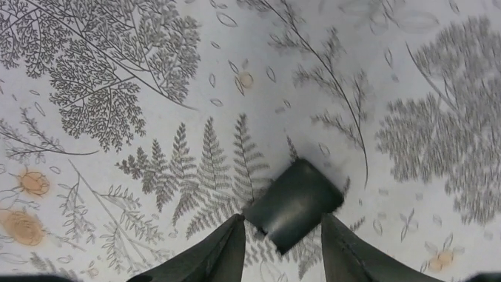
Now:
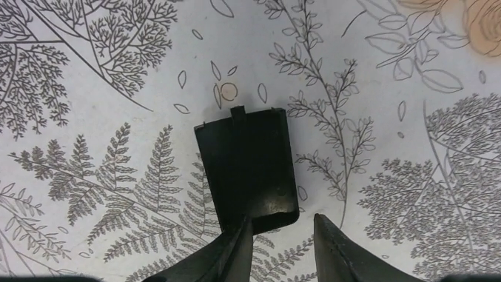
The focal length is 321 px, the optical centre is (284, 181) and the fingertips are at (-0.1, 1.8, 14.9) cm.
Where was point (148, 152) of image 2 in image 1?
[200, 141]
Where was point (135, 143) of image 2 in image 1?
[190, 137]
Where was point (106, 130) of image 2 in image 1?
[170, 132]
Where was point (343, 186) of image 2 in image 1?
[357, 137]
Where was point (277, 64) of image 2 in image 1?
[276, 49]
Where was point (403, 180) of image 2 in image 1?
[412, 118]
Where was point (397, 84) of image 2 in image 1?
[377, 36]
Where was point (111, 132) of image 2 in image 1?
[173, 132]
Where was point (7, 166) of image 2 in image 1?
[115, 174]
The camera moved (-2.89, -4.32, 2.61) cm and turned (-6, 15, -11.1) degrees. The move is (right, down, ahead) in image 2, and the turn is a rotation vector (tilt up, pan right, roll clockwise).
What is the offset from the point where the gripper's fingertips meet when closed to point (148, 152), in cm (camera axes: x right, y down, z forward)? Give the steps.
Same point in image 1: (200, 141)
Lens distortion: small
With the camera's turn undone = (200, 141) rotated by (6, -15, 11.1) degrees = (113, 73)
Shift in y = 73 - 152 = -79 px
Pixels from centre = 73 - 181 = -108 px
Depth = (focal length * move down - pixels from centre * move ahead) / shift = (321 * (-4.32) - (-108) * 2.61) / (-79) = (-1386.72 - (-281.88)) / (-79) = -1104.84 / (-79) = 14.0 cm
Right of the camera = (x - centre x) * depth / focal length = (148 - 284) * 14.0 / 321 = -5.9 cm
Down from the camera = (y - centre y) * depth / focal length = (152 - 181) * 14.0 / 321 = -1.3 cm
Offset = (right, down, depth) - fingertips = (-5.9, -1.3, 14.0) - (-0.1, 1.8, 14.9) = (-5.8, -3.1, -0.9) cm
Between the fingers? no
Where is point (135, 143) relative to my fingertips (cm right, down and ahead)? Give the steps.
Same point in image 1: (190, 137)
Lens distortion: small
With the camera's turn undone = (190, 137) rotated by (6, -15, 11.1) degrees = (101, 66)
Shift in y = 66 - 143 = -77 px
Pixels from centre = 66 - 181 = -115 px
Depth = (focal length * move down - pixels from centre * move ahead) / shift = (321 * (-4.32) - (-115) * 2.61) / (-77) = (-1386.72 - (-300.15)) / (-77) = -1086.57 / (-77) = 14.1 cm
Right of the camera = (x - centre x) * depth / focal length = (135 - 284) * 14.1 / 321 = -6.5 cm
Down from the camera = (y - centre y) * depth / focal length = (143 - 181) * 14.1 / 321 = -1.7 cm
Offset = (right, down, depth) - fingertips = (-6.5, -1.7, 14.1) - (-0.1, 1.8, 14.9) = (-6.4, -3.5, -0.8) cm
Between the fingers? no
